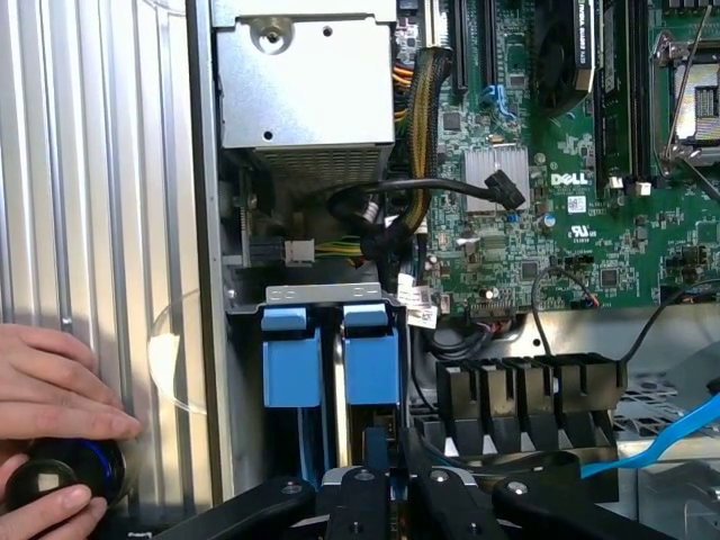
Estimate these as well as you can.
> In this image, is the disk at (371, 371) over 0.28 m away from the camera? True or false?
false
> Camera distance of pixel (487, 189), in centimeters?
Looks like 23.7 cm.
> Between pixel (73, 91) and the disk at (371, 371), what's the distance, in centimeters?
My estimate is 31.6 cm.
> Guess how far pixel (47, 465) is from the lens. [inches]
Roughly 11.0 in.
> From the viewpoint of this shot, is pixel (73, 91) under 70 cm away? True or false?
true
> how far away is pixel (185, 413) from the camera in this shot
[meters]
The camera is 0.334 m from pixel (185, 413).
